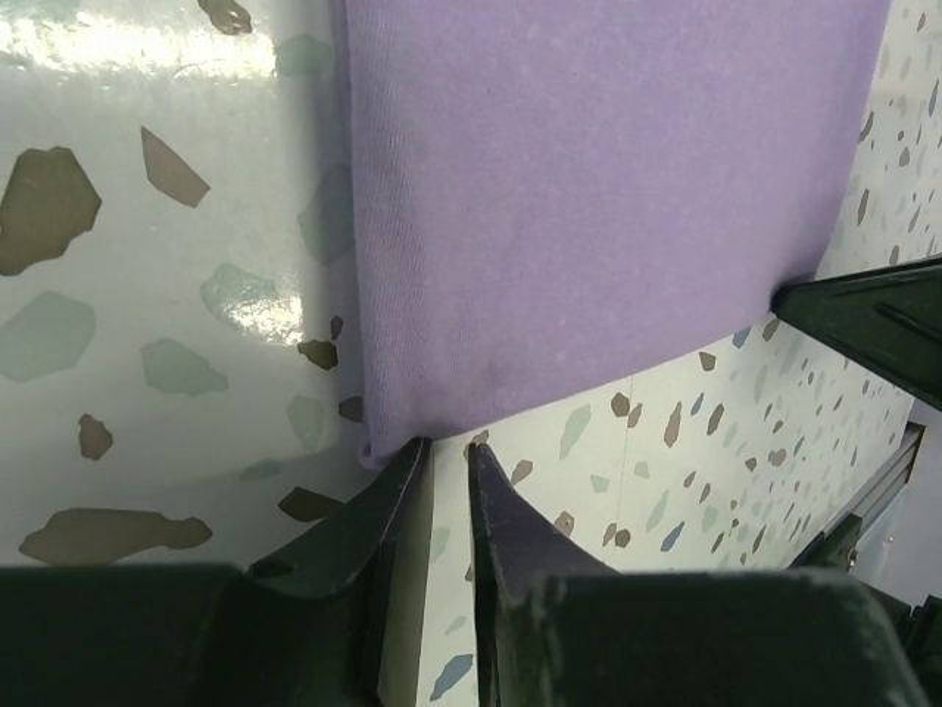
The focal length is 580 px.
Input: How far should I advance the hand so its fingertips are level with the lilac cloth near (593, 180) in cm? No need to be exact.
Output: Roughly 6 cm
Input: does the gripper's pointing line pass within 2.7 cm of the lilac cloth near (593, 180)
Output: Nope
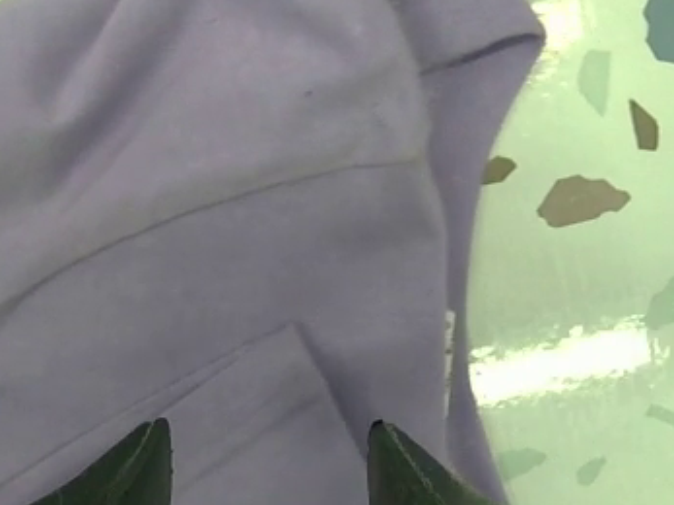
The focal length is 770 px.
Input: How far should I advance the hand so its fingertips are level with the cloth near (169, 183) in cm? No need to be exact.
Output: Roughly 7 cm
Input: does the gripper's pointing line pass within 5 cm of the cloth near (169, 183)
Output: Yep
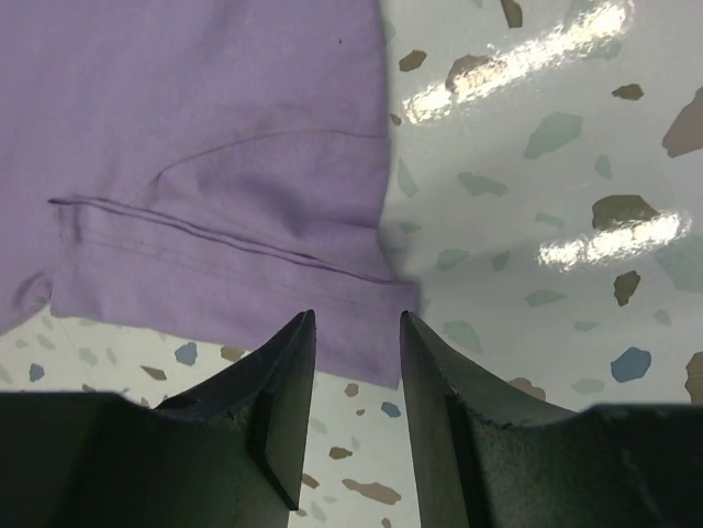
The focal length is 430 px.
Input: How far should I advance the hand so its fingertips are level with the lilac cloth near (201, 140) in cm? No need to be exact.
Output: Roughly 9 cm
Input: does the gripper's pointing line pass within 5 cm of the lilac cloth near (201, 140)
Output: Nope
